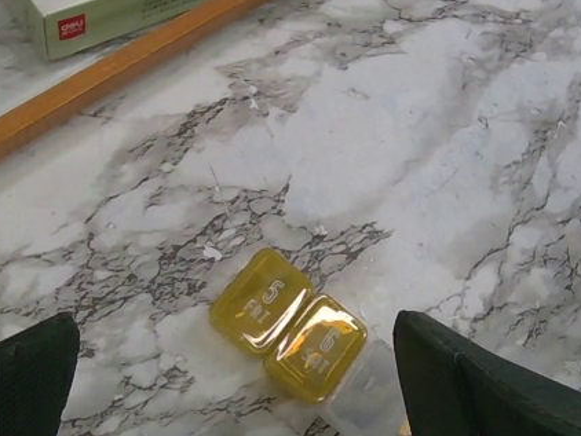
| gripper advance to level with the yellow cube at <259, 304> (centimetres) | 4.3 |
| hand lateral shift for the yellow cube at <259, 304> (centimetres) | right 0.6 |
